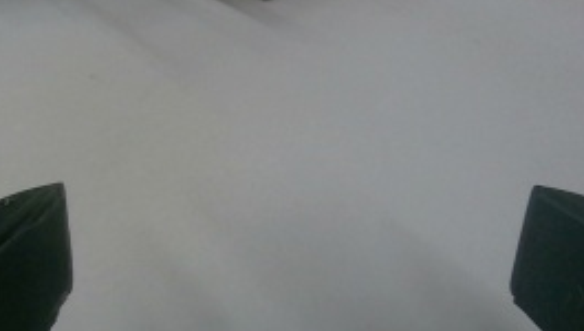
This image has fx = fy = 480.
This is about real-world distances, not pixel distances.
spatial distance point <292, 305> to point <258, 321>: 1.2 centimetres.
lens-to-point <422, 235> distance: 18.1 centimetres.
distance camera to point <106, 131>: 21.6 centimetres.
